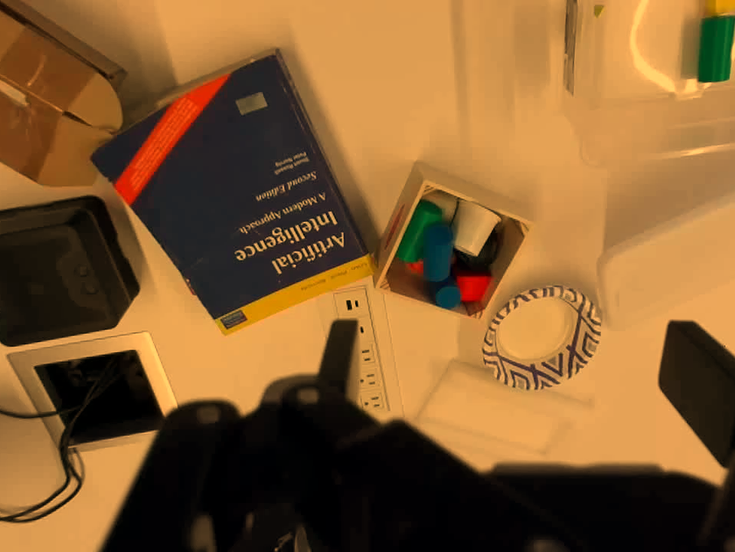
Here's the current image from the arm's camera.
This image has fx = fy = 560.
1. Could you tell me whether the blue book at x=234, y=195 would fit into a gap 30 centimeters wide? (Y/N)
Y
